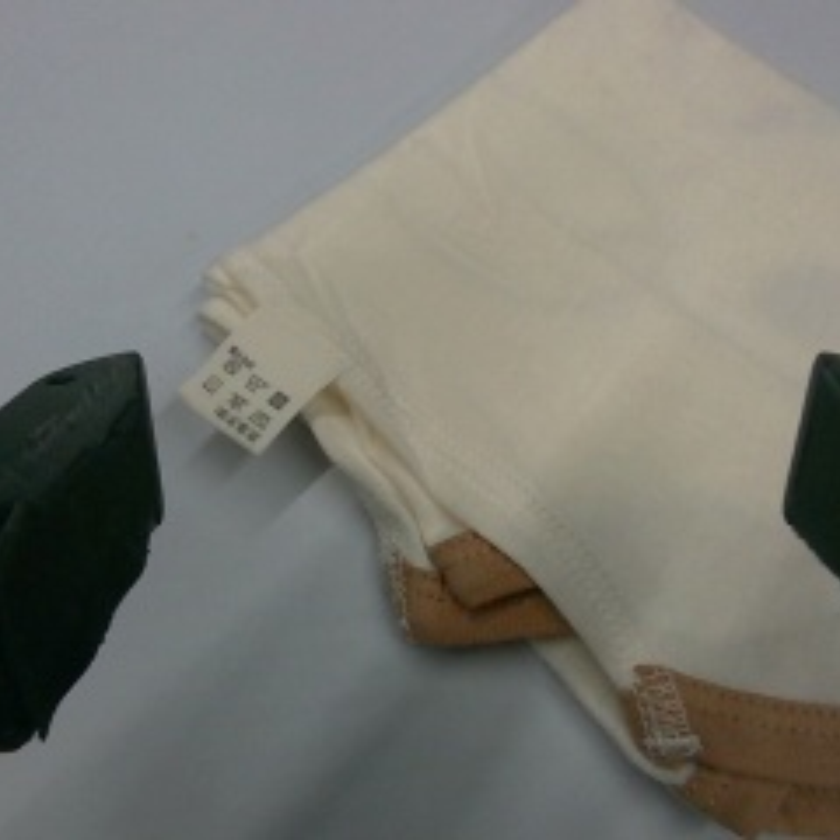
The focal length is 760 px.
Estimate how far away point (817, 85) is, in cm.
19.1
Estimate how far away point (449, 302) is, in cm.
15.5
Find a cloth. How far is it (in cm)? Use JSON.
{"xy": [575, 278], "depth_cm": 15.9}
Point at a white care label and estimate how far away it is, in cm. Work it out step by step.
Pixel: (278, 358)
Endpoints: (214, 422), (313, 323)
Apparent size = sqrt((313 - 214)^2 + (422 - 323)^2) = 140 px
Real size: about 2.6 cm
Distance from the camera = focal length * real size / apparent size = 760 * 2.6 / 140 = 14.1 cm
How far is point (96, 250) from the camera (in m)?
0.15
